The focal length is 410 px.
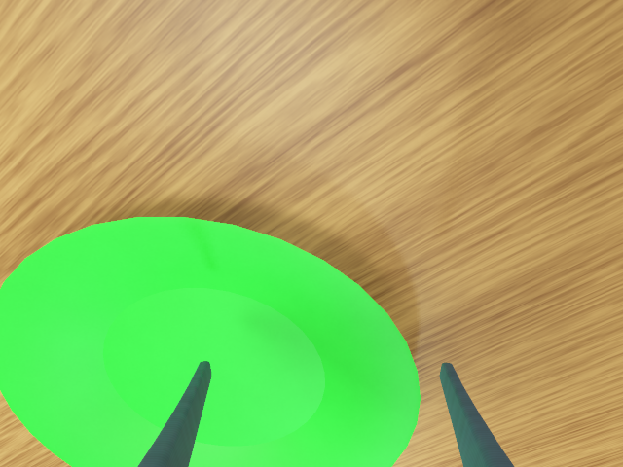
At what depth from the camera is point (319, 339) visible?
0.157 m

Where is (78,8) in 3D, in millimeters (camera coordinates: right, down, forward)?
(-64, -62, 111)

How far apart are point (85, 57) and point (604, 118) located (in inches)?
5.96

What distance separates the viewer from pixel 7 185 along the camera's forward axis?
139mm

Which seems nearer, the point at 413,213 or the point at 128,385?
the point at 413,213

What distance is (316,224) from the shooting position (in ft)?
0.459

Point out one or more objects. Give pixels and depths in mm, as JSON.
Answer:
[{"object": "plate", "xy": [186, 304], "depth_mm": 155}]

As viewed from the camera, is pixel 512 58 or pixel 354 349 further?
pixel 354 349

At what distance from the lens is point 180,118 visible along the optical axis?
12.5 centimetres

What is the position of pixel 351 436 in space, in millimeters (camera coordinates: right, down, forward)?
(18, 88, 176)

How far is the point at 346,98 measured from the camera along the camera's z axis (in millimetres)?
119

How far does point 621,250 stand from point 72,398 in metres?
0.222

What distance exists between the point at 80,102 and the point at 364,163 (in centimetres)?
8.9

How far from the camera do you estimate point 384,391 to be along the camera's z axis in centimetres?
15.8

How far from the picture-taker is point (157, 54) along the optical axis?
0.116 m

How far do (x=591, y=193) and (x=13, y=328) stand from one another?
20.6 centimetres

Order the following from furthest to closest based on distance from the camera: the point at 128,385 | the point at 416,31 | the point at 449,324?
the point at 128,385 > the point at 449,324 > the point at 416,31

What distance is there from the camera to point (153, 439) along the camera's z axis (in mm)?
194
